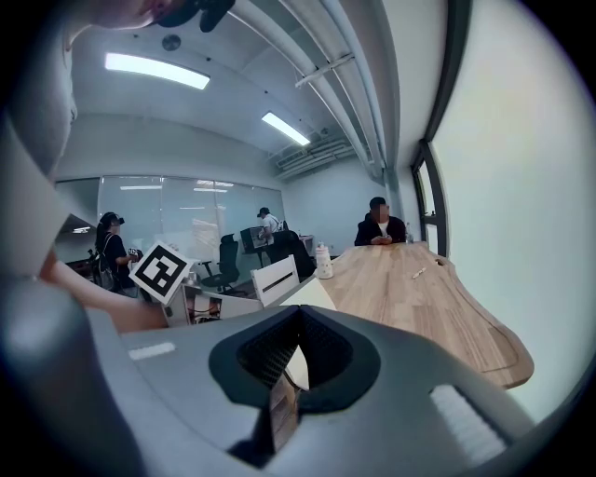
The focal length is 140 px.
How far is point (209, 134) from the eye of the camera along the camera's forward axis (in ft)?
7.889

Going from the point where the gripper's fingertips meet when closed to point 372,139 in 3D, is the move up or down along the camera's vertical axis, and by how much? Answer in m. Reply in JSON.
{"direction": "up", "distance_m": 1.210}

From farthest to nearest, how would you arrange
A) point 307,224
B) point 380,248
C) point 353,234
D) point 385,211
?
point 307,224
point 353,234
point 385,211
point 380,248

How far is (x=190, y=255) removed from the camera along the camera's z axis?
2152 mm

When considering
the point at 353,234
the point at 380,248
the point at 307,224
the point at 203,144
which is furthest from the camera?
the point at 307,224

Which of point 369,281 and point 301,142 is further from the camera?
point 301,142

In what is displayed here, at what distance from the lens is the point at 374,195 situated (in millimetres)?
3024

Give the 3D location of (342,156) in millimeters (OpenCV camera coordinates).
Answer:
(1022, -1943, 3090)

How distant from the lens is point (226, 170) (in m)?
2.825

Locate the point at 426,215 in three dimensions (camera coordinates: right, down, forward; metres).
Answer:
(1.803, -0.284, 1.608)

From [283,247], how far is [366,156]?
6.326ft

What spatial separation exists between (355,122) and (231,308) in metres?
3.395

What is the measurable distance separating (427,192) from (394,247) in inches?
47.46

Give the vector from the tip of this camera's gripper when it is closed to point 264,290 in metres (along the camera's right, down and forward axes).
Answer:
(-0.179, 0.234, 0.588)

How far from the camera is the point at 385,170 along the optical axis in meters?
2.436

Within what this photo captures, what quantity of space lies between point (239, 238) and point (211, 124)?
8.338 feet

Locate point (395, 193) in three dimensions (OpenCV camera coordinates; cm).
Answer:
(186.8, -83.0, 239.5)

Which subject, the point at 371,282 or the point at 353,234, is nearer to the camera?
the point at 371,282

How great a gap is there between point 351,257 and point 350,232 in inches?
101.44

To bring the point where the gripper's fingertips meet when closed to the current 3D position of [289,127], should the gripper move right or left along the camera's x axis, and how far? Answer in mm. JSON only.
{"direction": "left", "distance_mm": 183}

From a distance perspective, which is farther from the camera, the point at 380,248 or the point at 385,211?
the point at 385,211

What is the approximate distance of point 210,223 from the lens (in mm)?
2555

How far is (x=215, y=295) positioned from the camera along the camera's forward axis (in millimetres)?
169

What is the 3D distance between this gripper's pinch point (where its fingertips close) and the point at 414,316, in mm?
401

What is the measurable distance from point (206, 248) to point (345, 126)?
115.80 inches

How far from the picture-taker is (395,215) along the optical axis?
246.3 cm

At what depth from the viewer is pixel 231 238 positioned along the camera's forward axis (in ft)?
7.784
